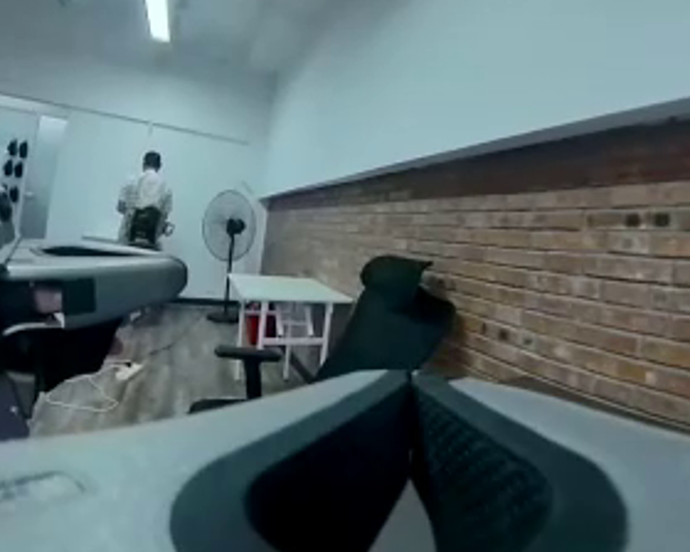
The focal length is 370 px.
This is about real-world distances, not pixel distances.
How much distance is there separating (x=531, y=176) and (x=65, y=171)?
484.7 cm

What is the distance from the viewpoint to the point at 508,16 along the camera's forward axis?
2.895 ft

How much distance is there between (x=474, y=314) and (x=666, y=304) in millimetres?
642

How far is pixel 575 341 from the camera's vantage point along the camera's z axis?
0.869 m

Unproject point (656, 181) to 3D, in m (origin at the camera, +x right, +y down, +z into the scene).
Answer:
(0.708, -0.186, 0.647)

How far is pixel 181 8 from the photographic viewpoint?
10.061ft

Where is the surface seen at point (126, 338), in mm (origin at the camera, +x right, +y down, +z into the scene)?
(-1945, 615, 3264)

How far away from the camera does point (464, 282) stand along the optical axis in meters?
1.285

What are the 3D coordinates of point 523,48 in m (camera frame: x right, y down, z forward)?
(0.501, -0.639, 0.840)

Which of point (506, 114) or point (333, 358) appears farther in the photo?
point (333, 358)

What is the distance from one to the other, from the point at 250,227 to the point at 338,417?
464.2cm

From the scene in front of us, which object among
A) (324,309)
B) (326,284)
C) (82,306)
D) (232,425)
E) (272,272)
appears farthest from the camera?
(272,272)

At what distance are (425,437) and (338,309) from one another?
2047mm

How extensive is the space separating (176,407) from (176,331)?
161.8 centimetres

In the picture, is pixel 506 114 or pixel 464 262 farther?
pixel 464 262

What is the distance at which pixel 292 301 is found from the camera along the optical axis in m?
1.968

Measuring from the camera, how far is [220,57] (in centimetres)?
418.0

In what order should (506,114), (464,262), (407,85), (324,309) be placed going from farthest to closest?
(324,309)
(407,85)
(464,262)
(506,114)

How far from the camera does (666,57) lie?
1.583ft

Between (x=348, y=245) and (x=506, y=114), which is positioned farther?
(x=348, y=245)

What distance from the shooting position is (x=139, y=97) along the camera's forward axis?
3954 mm

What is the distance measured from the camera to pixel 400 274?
4.442 ft

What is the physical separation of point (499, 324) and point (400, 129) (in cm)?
89.7
